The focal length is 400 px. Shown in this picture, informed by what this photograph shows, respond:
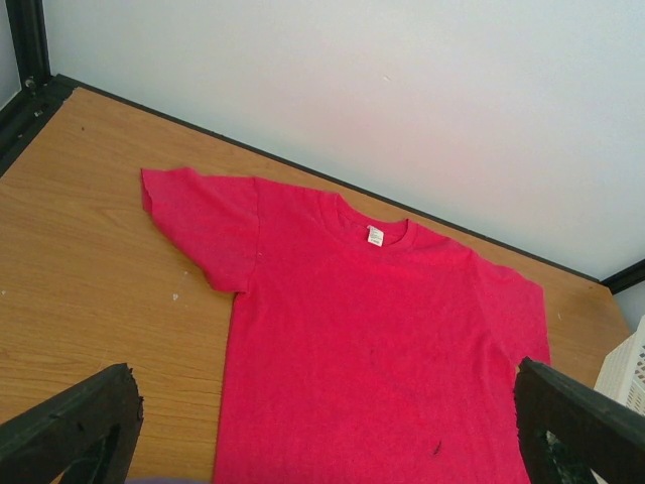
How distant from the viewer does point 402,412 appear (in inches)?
19.11

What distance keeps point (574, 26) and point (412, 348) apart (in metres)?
0.46

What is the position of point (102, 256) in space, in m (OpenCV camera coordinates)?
(-0.245, 0.015, 0.443)

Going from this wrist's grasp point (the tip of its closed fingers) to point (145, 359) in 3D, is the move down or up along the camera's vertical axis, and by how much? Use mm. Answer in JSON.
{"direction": "down", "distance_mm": 84}

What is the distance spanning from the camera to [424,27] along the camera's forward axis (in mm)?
499

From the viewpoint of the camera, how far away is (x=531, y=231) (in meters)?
0.80

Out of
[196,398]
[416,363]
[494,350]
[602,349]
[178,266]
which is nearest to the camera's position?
[196,398]

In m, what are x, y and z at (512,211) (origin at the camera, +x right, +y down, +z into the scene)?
(0.372, -0.061, 0.754)

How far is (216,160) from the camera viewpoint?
60.2cm

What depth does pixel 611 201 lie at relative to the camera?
2.359 feet

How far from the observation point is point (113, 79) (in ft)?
1.93

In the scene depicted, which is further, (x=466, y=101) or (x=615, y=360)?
(x=615, y=360)

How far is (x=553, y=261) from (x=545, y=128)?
0.38m

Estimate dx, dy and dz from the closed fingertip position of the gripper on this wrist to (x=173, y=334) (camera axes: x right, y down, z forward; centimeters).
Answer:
(-15.9, 6.4, 33.2)

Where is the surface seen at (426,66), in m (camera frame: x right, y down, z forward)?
(0.148, -0.244, 0.540)

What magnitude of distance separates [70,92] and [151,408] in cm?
47.7

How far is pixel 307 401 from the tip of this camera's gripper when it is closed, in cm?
37.8

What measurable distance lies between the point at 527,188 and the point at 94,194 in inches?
27.22

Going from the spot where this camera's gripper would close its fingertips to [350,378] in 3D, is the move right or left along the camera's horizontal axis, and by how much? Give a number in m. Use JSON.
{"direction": "right", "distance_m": 0.037}

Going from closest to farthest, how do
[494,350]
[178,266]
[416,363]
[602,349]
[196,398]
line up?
[196,398], [178,266], [416,363], [494,350], [602,349]

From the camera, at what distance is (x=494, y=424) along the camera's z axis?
0.53m

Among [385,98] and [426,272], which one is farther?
[426,272]

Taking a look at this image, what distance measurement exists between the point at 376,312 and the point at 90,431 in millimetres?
502

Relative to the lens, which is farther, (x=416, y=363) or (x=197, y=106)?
(x=197, y=106)

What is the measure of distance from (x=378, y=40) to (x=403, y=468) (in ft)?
1.73

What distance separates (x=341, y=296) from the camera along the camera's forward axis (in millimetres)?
546

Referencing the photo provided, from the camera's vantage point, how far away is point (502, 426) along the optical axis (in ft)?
1.75
